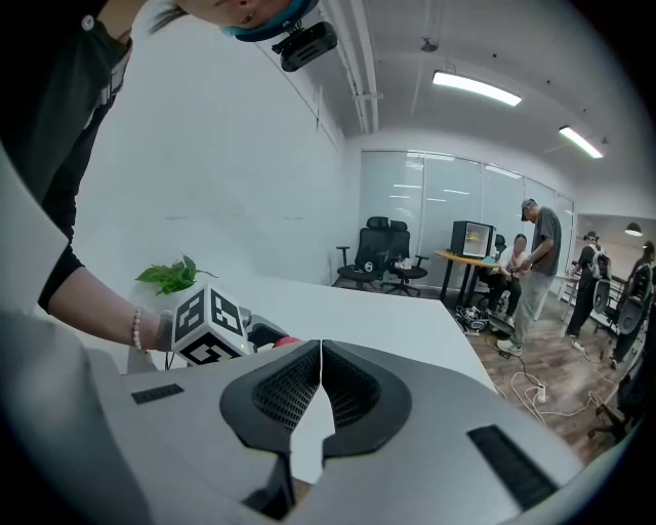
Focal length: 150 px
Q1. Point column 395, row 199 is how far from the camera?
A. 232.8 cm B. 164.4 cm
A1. A

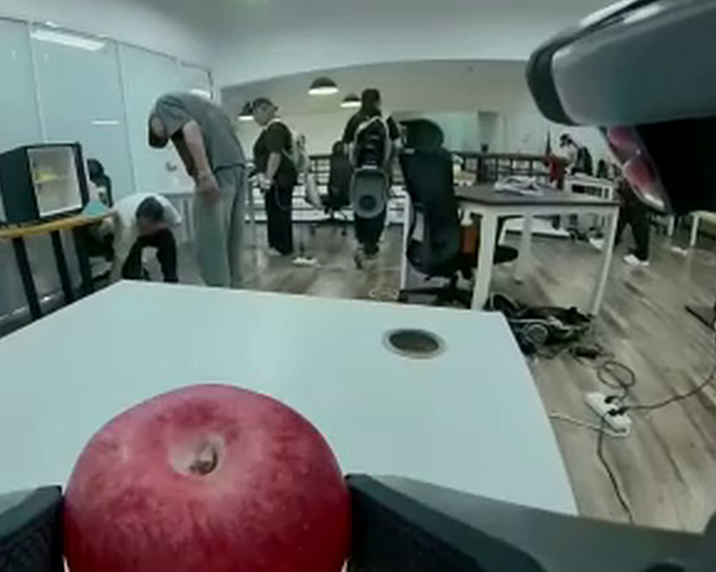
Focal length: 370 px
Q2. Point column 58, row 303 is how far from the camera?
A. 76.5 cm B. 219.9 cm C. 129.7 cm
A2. B

